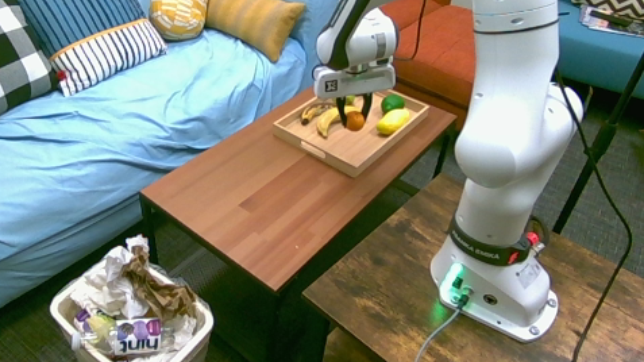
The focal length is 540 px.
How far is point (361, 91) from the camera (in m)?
1.324
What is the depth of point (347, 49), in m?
1.104
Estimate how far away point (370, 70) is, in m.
1.290
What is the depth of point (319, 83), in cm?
130.0
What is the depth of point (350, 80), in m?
1.308
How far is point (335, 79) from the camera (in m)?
1.302
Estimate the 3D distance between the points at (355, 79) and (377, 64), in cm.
6.5
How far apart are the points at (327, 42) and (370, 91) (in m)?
0.261
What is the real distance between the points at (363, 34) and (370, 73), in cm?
19.9
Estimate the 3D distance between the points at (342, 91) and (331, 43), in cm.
22.8
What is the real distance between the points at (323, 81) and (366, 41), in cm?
19.9
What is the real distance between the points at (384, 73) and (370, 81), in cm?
3.8
